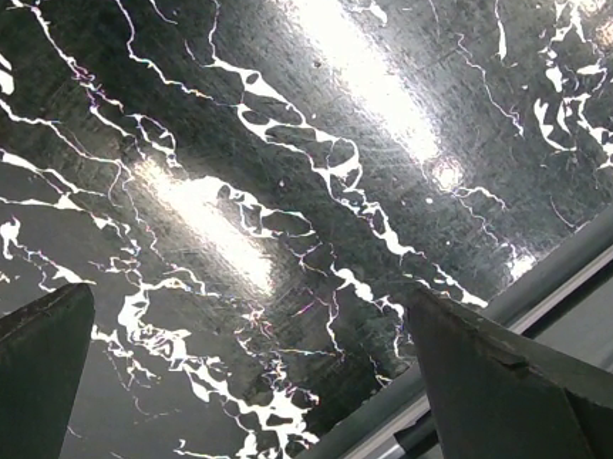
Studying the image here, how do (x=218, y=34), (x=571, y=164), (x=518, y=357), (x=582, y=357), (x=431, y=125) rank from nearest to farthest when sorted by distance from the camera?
(x=518, y=357)
(x=218, y=34)
(x=431, y=125)
(x=571, y=164)
(x=582, y=357)

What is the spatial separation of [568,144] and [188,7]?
0.223 m

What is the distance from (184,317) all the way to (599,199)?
0.255 m

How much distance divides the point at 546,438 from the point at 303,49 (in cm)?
23.2

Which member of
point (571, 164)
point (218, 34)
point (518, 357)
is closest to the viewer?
point (518, 357)

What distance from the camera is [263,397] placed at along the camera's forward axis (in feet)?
1.129

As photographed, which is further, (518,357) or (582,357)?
(582,357)

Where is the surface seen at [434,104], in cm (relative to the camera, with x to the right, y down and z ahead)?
(6.8, -6.7, 30.3)

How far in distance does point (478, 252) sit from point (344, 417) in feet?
0.443

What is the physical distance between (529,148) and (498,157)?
1.9 centimetres

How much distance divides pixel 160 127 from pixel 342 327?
15.9 cm

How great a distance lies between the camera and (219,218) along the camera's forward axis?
30.0cm

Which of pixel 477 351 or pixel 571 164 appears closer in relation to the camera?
pixel 477 351

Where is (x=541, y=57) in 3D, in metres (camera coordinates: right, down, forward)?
(0.125, -0.092, 0.307)

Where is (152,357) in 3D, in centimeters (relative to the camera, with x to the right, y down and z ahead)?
(-9.1, 7.6, 32.0)

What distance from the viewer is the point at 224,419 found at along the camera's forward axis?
0.344 m

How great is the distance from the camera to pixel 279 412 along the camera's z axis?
351 mm

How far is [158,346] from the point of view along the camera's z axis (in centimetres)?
31.8

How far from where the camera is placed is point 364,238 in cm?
32.2

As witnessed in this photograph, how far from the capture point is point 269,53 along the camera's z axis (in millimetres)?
277

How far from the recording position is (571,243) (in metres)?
0.351

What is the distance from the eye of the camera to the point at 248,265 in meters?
0.313

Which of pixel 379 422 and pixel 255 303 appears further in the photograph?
pixel 379 422
